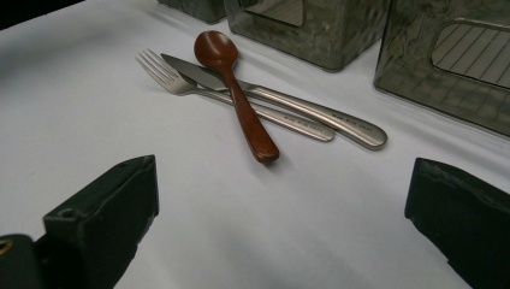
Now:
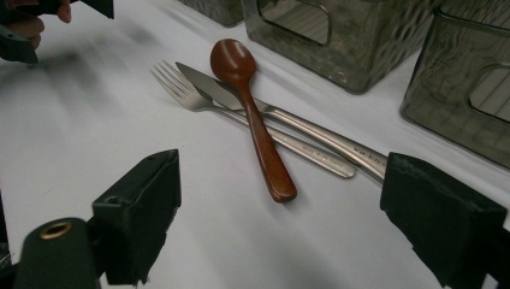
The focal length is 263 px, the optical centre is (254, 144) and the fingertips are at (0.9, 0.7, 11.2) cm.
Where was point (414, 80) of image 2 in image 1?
[382, 51]
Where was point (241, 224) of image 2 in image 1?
[226, 187]
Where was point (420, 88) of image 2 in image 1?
[389, 60]
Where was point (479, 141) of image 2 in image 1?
[446, 102]
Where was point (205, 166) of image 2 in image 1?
[190, 141]
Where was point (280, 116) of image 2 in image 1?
[262, 92]
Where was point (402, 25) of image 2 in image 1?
[370, 6]
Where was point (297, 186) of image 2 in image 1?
[279, 149]
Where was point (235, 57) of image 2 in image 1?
[218, 45]
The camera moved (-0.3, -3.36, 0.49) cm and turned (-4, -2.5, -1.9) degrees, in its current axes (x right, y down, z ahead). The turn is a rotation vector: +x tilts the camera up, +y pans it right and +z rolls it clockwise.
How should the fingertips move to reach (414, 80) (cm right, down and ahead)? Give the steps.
In image 1: (382, 51)
Lens distortion: small
Without the rotation = (382, 51) rotated by (4, 2.5, 1.9) degrees = (404, 32)
Parallax in y = 32 - 80 = -48 px
Pixels from centre = 32 - 144 = -112 px
Depth = (focal length * move down - pixels from centre * move ahead) / parallax = (263 * (-3.36) - (-112) * 0.49) / (-48) = (-883.68 - (-54.88)) / (-48) = -828.8 / (-48) = 17.3 cm
Right of the camera = (x - centre x) * depth / focal length = (414 - 254) * 17.3 / 263 = 10.5 cm
Down from the camera = (y - centre y) * depth / focal length = (80 - 144) * 17.3 / 263 = -4.2 cm
Offset = (right, down, depth) - fingertips = (10.5, -4.2, 17.3) - (0.9, 0.7, 11.2) = (9.6, -4.9, 6.1) cm
If I closed now, would that point be between the fingertips? no
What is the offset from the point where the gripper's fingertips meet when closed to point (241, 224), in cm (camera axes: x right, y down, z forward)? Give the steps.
In image 1: (226, 187)
Lens distortion: small
Without the rotation = (226, 187) rotated by (4, 2.5, 1.9) degrees = (237, 167)
Parallax in y = 167 - 224 = -57 px
Pixels from centre = 167 - 144 = 23 px
Depth = (focal length * move down - pixels from centre * move ahead) / parallax = (263 * (-3.36) - 23 * 0.49) / (-57) = (-883.68 - 11.27) / (-57) = -894.95 / (-57) = 15.7 cm
Right of the camera = (x - centre x) * depth / focal length = (241 - 254) * 15.7 / 263 = -0.8 cm
Down from the camera = (y - centre y) * depth / focal length = (224 - 144) * 15.7 / 263 = 4.8 cm
Offset = (right, down, depth) - fingertips = (-0.8, 4.8, 15.7) - (0.9, 0.7, 11.2) = (-1.7, 4.1, 4.5) cm
If I closed now, would that point be between the fingertips? no
